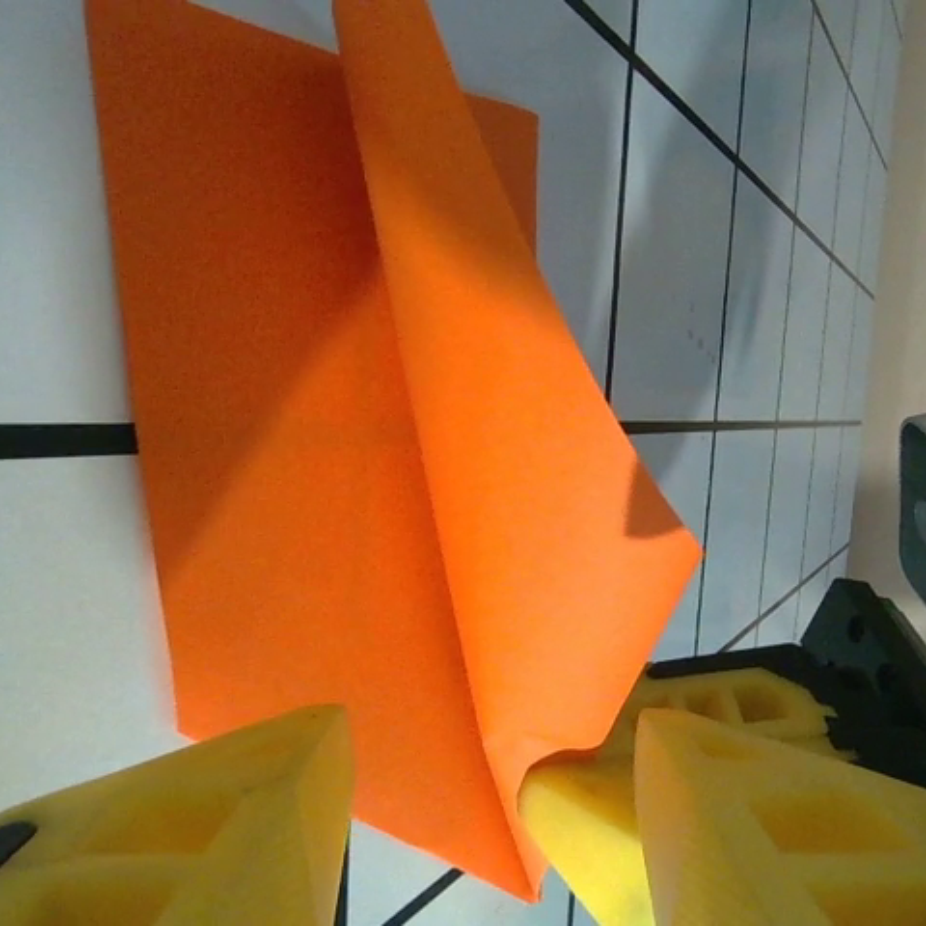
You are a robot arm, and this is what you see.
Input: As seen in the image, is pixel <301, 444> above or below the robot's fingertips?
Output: above
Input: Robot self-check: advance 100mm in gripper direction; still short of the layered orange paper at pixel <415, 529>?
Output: nope
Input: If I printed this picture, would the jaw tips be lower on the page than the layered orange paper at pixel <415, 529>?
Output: yep
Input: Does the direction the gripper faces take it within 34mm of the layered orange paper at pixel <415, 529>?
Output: yep
